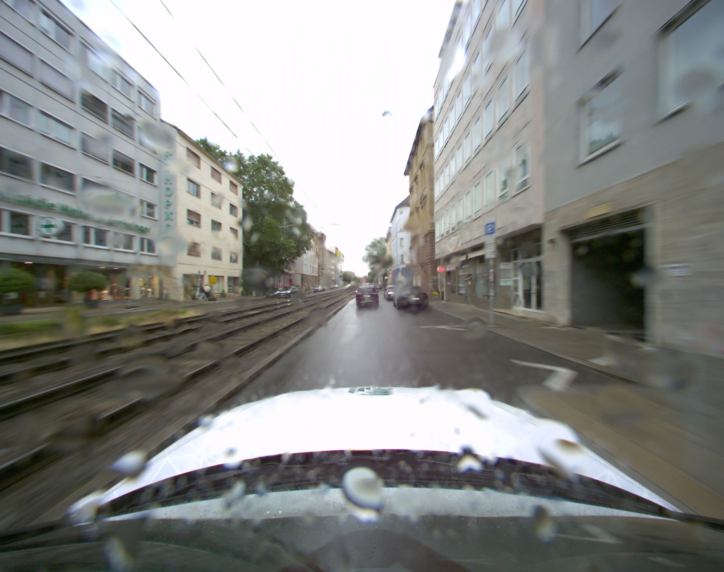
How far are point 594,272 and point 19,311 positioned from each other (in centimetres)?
2692

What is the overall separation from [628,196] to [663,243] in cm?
142

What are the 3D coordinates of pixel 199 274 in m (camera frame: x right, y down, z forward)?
(-18.44, -1.11, 29.85)

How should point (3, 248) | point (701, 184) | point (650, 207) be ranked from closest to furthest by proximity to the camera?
point (701, 184) → point (650, 207) → point (3, 248)

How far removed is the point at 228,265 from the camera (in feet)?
118

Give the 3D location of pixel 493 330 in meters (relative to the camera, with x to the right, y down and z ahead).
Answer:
(3.92, 1.40, 8.37)

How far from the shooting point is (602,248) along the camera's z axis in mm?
9103

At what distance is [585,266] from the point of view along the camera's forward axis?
359 inches

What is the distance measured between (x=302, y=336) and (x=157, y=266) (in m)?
25.4

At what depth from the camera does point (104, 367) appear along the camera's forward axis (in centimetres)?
517

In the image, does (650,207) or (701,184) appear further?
(650,207)

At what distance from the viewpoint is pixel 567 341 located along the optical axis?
649 centimetres

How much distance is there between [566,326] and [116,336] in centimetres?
1361

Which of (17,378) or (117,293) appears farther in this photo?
(117,293)

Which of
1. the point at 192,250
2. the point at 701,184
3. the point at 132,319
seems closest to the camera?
the point at 701,184

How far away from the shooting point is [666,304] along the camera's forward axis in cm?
554

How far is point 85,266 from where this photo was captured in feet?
61.6

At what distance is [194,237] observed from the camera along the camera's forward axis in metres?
29.0

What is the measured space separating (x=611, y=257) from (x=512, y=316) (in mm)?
3713

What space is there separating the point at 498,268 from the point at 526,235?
2.71 m

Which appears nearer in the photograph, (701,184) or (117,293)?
(701,184)

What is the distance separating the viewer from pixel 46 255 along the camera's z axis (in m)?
16.9

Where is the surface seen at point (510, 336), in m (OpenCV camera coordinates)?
(3.95, 1.41, 7.45)
